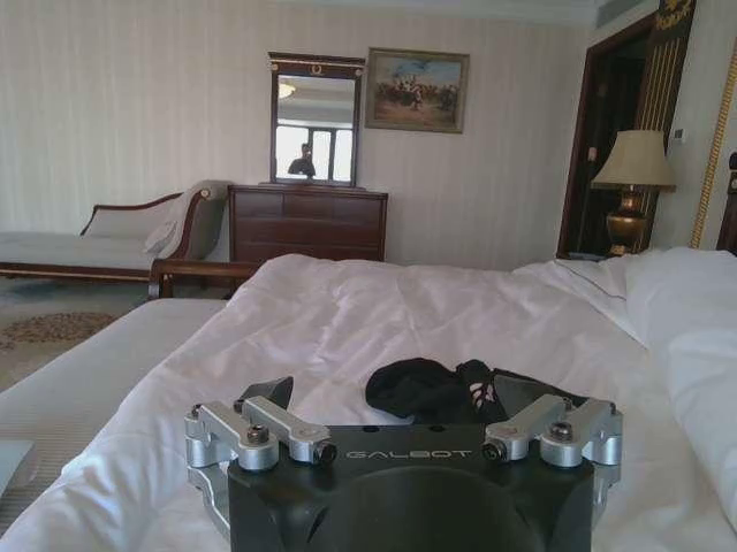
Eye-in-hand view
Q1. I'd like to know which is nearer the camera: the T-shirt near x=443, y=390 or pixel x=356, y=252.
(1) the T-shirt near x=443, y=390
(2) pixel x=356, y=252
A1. (1)

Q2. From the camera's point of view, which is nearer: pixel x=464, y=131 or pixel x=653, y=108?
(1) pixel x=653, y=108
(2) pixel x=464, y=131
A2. (1)

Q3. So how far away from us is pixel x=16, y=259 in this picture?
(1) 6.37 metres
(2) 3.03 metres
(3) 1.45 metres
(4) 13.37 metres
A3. (2)

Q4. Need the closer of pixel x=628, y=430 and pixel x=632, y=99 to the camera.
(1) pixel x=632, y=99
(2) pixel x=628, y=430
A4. (2)

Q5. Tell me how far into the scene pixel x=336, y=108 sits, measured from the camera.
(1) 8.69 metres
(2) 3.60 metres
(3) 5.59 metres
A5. (2)

